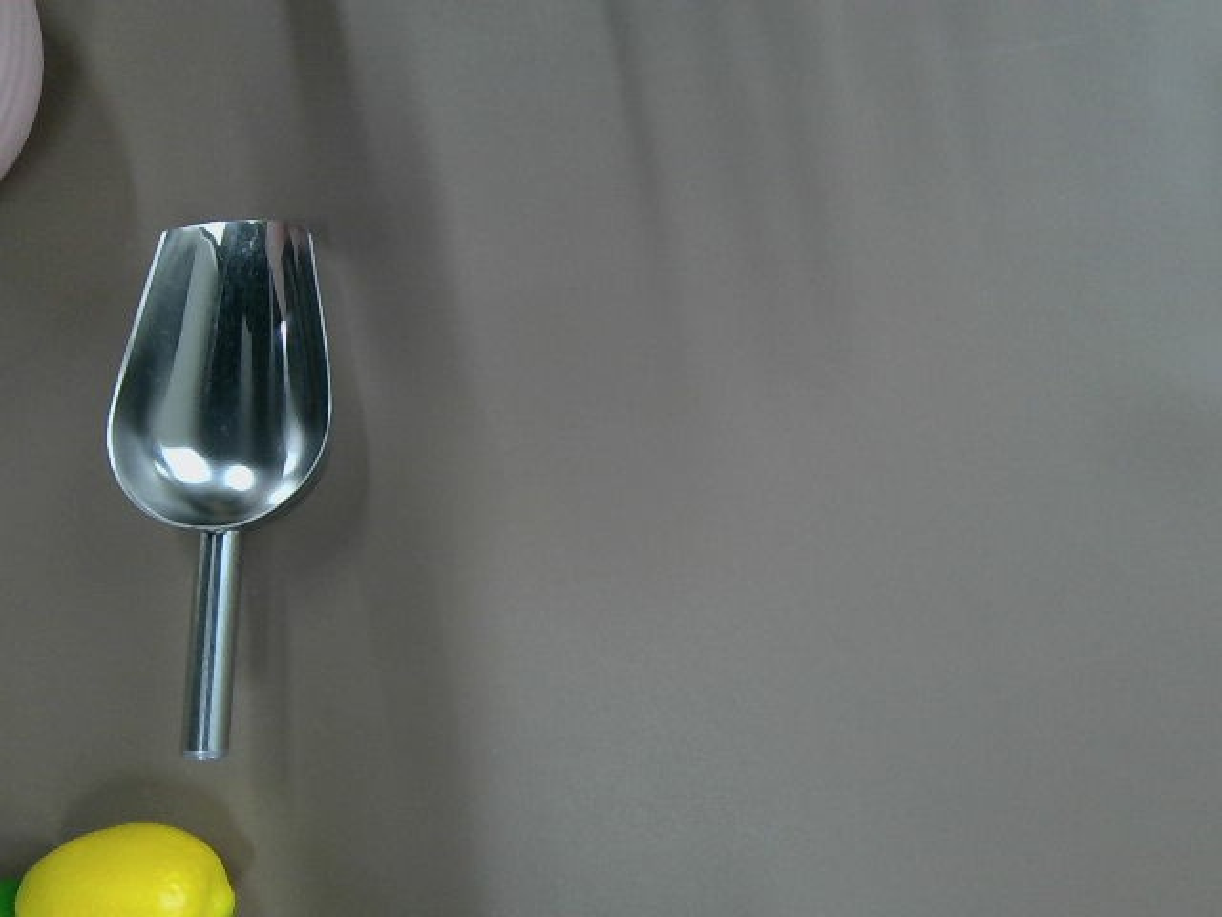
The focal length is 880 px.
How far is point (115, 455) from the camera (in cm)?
37.9
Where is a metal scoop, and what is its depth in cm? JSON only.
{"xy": [222, 390], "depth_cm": 39.2}
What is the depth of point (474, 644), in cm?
42.0
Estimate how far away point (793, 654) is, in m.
0.416
